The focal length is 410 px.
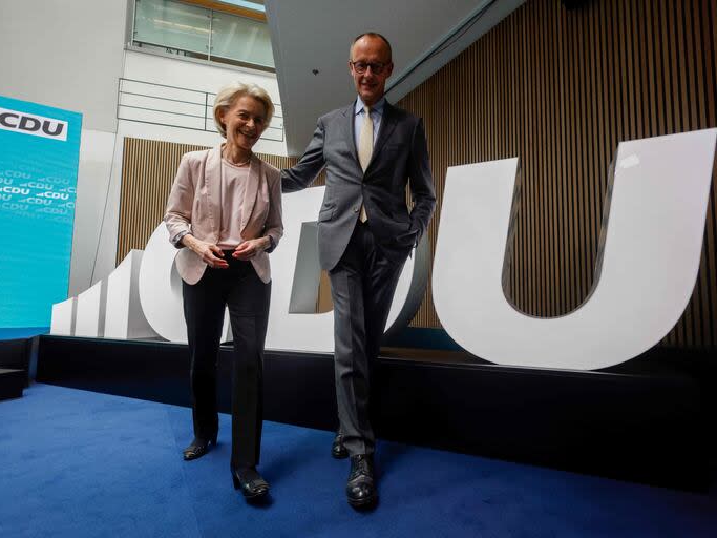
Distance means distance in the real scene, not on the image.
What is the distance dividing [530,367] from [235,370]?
117 cm

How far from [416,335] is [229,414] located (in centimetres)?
225

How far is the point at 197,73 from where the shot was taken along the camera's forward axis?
7.38 meters

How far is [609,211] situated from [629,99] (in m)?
1.47

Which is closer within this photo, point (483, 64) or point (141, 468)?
point (141, 468)

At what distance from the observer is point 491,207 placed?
1927 mm

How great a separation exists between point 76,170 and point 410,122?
15.0 ft

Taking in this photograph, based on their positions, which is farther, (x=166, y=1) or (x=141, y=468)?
(x=166, y=1)

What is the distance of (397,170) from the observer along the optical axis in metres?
1.60

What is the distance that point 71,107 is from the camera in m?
6.10

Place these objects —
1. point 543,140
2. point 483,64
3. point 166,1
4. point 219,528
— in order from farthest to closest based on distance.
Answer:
point 166,1, point 483,64, point 543,140, point 219,528

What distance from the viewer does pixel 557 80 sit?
10.5 ft

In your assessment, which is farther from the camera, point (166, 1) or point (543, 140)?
point (166, 1)

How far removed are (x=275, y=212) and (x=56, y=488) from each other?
1212mm

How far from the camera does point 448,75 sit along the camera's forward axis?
14.5ft

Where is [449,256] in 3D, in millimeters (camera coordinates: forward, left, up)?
(1996, -444, 59)

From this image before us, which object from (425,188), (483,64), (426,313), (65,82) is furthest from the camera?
(65,82)

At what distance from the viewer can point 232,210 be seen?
1.53 meters

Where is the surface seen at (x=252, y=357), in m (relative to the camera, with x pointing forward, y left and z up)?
(1.45, 0.37, -0.31)

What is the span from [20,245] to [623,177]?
17.2 ft

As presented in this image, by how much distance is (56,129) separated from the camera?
458cm

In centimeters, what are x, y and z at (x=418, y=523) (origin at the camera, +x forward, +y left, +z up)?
(118, -17, -73)

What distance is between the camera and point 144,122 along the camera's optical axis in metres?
6.68
